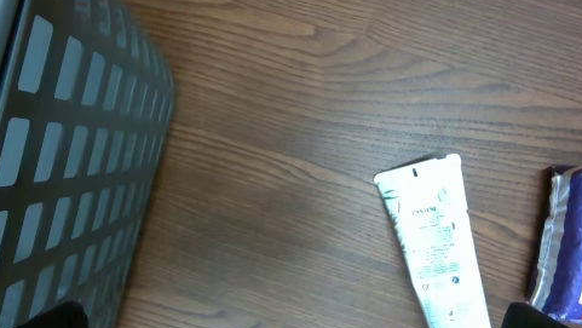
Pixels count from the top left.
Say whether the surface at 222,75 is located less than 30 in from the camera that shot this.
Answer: yes
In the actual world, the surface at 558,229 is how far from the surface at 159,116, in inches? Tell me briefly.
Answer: The surface at 159,116 lies at a distance from the surface at 558,229 of about 13.8 in.
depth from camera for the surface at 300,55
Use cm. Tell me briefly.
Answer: In this image, the depth of the surface at 300,55 is roughly 37.3 cm.
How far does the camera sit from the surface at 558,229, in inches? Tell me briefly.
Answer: The distance between the lens and the surface at 558,229 is 13.3 in.
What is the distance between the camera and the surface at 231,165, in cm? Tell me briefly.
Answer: The surface at 231,165 sits 37.6 cm from the camera.
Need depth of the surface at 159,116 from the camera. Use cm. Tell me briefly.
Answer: The estimated depth of the surface at 159,116 from the camera is 31.5 cm.
